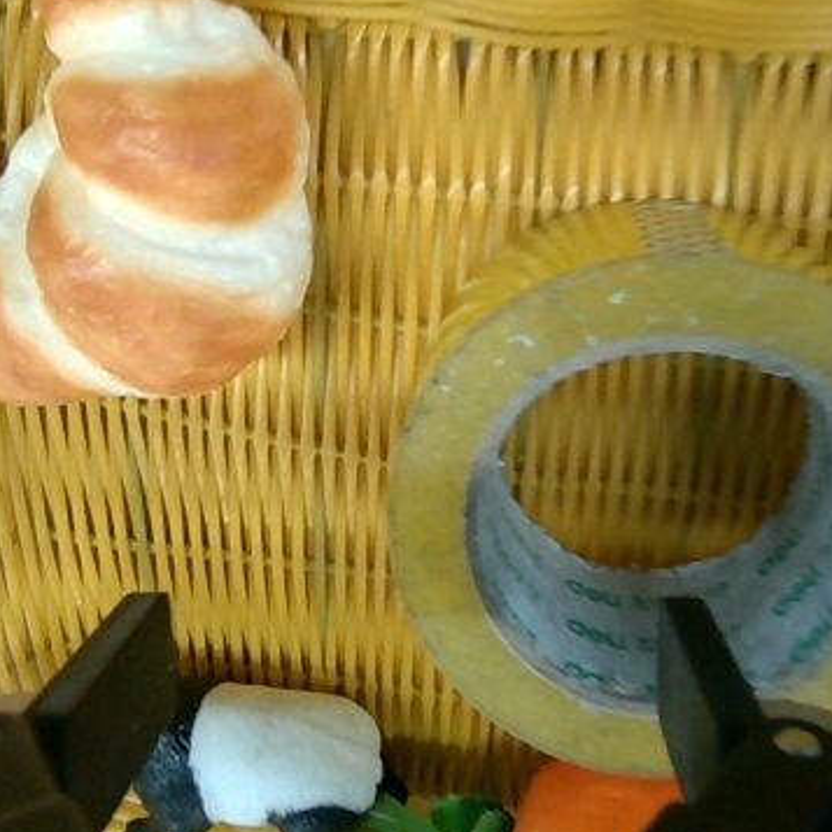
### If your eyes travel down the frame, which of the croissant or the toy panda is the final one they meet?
the toy panda

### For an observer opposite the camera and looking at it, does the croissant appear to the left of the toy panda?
no

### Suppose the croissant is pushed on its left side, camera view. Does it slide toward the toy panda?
yes

